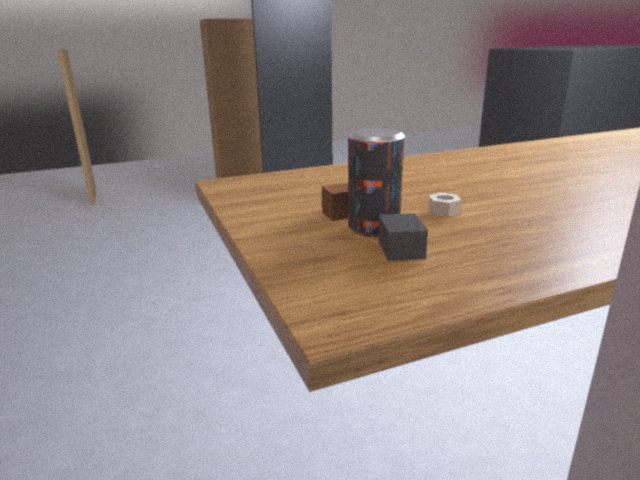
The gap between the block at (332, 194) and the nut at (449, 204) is 4.0 inches.
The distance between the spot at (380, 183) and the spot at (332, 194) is 3.5 inches.
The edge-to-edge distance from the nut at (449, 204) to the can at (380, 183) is 2.5 inches.
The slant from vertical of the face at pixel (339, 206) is 0°.
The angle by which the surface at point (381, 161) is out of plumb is 0°.
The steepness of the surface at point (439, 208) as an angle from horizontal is 90°.
